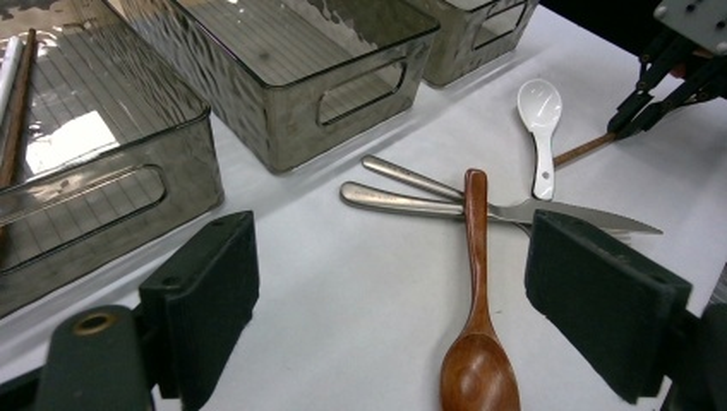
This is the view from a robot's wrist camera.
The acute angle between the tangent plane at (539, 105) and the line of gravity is 73 degrees.
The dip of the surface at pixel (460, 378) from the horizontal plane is 24 degrees.
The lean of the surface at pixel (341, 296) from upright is 90 degrees.
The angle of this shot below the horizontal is 53 degrees.
